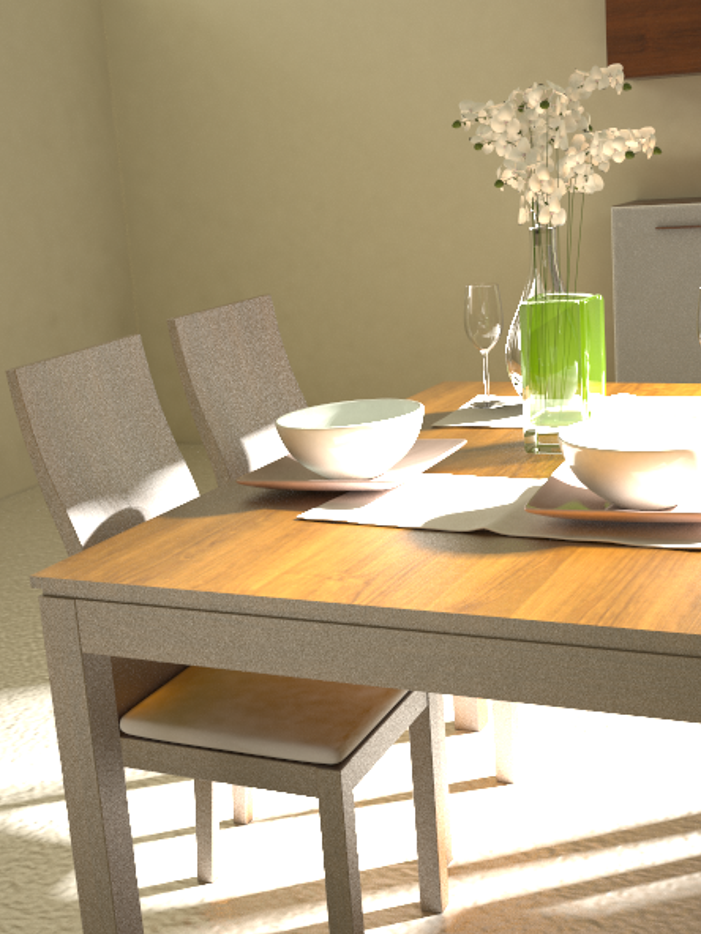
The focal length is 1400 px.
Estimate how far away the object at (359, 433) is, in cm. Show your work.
Endpoints: (277, 430), (422, 423)
Actual size ≈ 22.8 cm
Size in the image = sqrt((422 - 277)^2 + (430 - 423)^2) = 145 px
Distance from the camera = focal length * actual size / size in the image = 1400 * 22.8 / 145 = 220.1 cm
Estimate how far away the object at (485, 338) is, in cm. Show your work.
Endpoints: (483, 284), (483, 406)
Actual size ≈ 23.4 cm
Size in the image = 406 - 284 = 122 px
Distance from the camera = focal length * actual size / size in the image = 1400 * 23.4 / 122 = 268.5 cm
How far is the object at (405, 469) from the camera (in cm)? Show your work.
Endpoints: (237, 480), (454, 453)
Actual size ≈ 34.2 cm
Size in the image = sqrt((454 - 237)^2 + (480 - 453)^2) = 219 px
Distance from the camera = focal length * actual size / size in the image = 1400 * 34.2 / 219 = 218.6 cm
